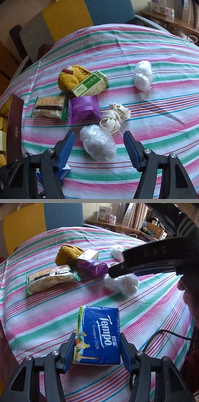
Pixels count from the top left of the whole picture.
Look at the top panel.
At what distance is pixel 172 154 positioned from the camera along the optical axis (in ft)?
0.194

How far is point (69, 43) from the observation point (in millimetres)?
305

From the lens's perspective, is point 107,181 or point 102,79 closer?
point 107,181

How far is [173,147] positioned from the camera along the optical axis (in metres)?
0.108

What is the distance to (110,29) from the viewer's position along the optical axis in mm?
277

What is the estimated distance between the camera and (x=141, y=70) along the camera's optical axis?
0.529 feet

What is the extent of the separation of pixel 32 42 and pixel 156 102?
43.45 inches

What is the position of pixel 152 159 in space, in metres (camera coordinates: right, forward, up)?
(0.046, 0.059, -0.050)

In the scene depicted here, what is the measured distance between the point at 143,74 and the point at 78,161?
19.9 cm

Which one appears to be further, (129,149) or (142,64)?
(142,64)

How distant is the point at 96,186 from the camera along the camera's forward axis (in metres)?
0.106

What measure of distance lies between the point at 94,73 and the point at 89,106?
77 millimetres

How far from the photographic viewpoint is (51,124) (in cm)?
18.8

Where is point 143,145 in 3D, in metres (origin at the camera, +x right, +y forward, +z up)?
(0.073, 0.129, -0.073)

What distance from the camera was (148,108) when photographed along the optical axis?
0.523 ft

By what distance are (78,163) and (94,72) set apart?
0.180 metres

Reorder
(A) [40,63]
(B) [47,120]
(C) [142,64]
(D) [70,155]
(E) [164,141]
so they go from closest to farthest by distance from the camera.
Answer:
(E) [164,141] < (D) [70,155] < (C) [142,64] < (B) [47,120] < (A) [40,63]
